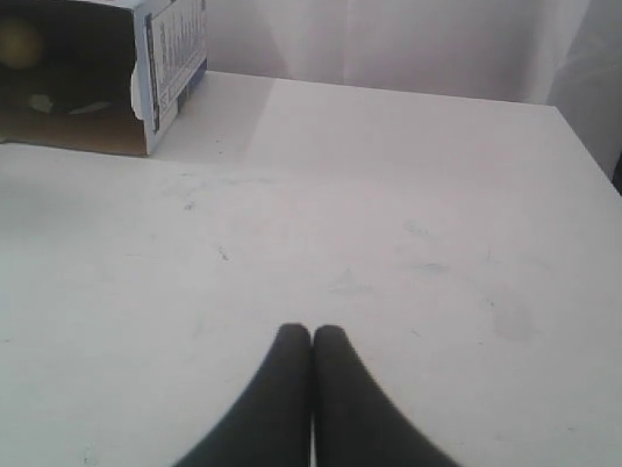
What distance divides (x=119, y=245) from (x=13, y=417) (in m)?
0.150

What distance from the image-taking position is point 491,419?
325 millimetres

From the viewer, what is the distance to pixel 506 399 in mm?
337

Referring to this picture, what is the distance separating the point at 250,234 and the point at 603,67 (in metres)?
0.509

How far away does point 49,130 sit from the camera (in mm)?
551

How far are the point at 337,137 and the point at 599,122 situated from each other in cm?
36.7

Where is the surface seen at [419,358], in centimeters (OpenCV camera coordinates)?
(6.6, 7.7, 35.7)

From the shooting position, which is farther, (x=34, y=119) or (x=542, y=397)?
(x=34, y=119)

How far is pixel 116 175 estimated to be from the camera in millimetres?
505

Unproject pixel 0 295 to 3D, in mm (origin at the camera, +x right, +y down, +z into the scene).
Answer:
(-199, 40, 371)

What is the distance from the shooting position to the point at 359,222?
0.473 metres

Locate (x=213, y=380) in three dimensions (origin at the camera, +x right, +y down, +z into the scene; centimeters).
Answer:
(-5.6, 8.4, 33.1)

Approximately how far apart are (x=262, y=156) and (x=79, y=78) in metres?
0.260

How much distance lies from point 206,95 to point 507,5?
37.0 cm

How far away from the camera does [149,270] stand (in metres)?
0.403

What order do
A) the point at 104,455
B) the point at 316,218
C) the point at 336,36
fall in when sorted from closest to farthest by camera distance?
1. the point at 104,455
2. the point at 316,218
3. the point at 336,36

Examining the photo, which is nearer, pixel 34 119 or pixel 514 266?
pixel 514 266

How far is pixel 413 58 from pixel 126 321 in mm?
516

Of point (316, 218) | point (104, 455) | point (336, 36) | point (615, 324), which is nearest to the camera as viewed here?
point (104, 455)

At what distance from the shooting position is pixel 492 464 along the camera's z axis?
303 millimetres

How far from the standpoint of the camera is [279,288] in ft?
1.307

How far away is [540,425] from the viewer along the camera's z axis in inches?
12.80
